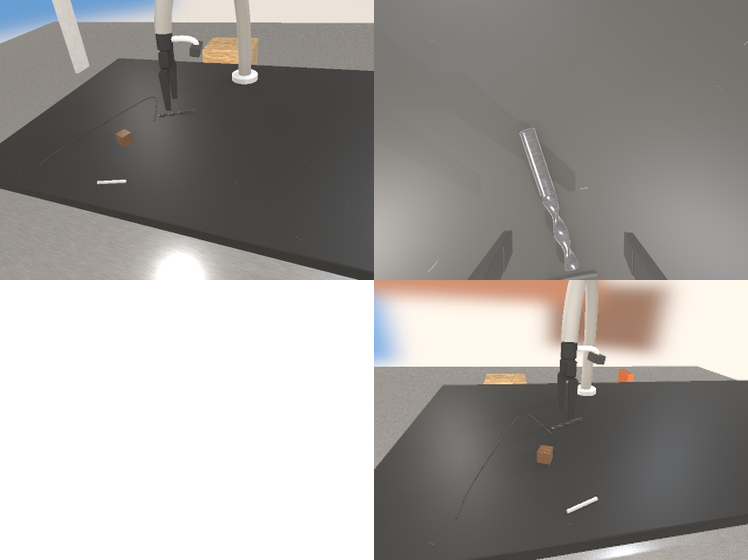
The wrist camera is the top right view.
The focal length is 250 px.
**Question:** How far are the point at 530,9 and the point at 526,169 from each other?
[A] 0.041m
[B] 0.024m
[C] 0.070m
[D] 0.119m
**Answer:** [D]

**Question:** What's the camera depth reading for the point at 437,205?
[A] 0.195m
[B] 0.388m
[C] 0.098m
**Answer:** [A]

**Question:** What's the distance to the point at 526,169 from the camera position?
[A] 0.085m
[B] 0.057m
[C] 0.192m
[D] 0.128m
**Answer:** [C]

